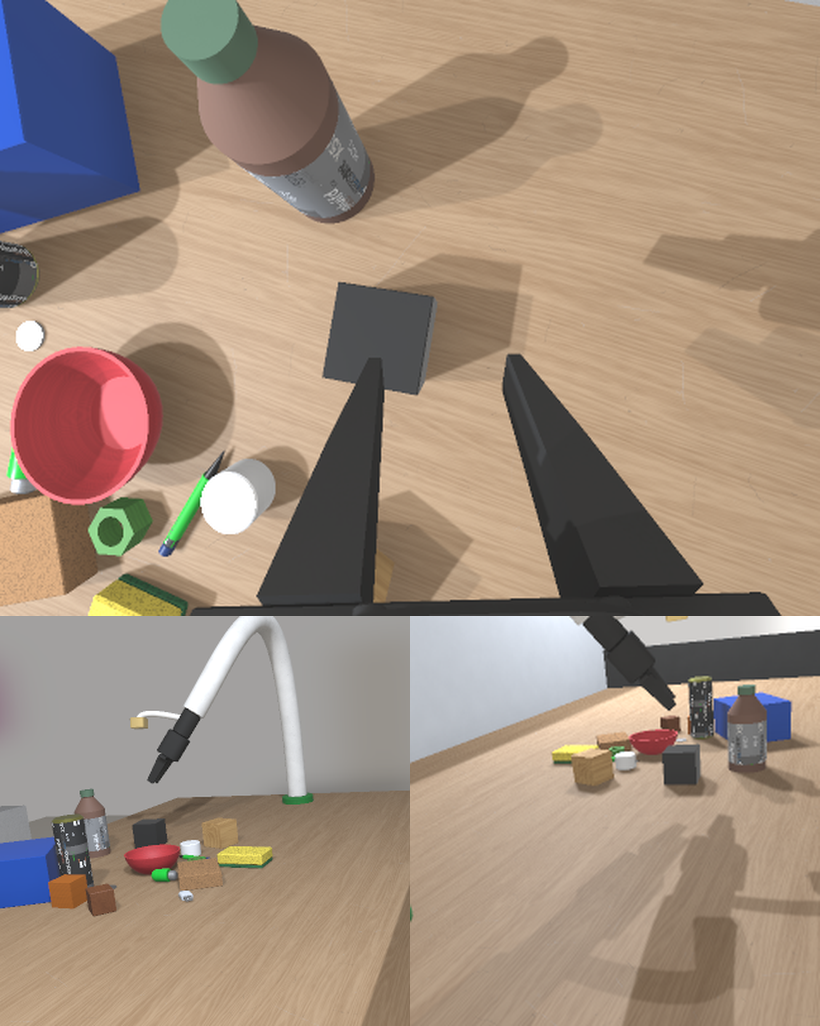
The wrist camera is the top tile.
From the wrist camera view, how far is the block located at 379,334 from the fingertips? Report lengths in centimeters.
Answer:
9.2 centimeters
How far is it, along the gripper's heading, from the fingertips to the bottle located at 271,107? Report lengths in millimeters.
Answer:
90 millimeters
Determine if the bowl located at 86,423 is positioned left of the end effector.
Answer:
Yes
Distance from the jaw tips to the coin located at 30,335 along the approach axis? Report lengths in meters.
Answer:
0.149 meters
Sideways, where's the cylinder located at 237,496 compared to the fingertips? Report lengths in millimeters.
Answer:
Left: 125 millimeters
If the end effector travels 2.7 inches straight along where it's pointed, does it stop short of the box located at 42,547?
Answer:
No
